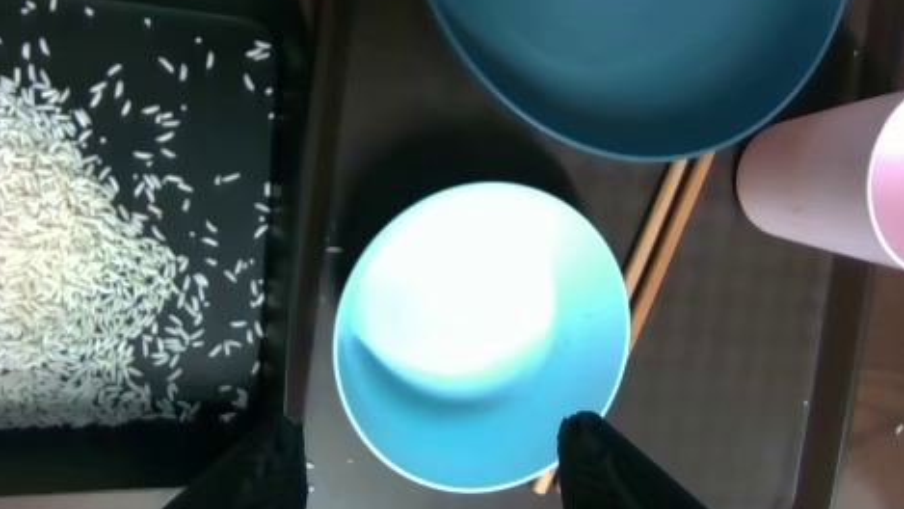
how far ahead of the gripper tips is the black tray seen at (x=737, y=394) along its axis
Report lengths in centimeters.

18.4cm.

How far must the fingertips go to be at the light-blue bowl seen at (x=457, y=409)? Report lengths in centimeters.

19.2cm.

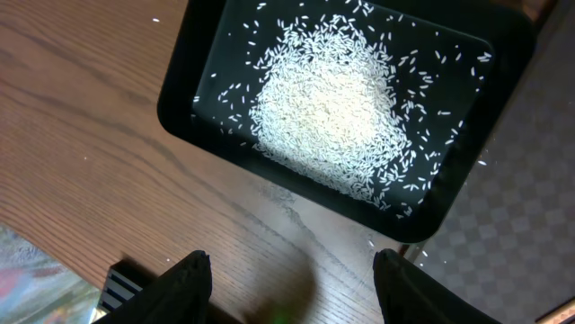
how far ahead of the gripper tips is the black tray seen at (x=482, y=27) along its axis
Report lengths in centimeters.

18.1cm.

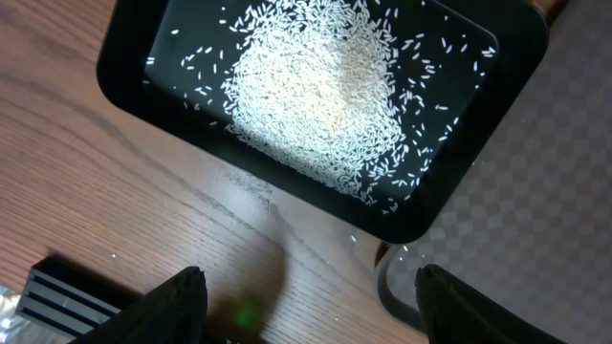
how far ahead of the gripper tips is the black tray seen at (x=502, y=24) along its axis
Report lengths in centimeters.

17.6cm.

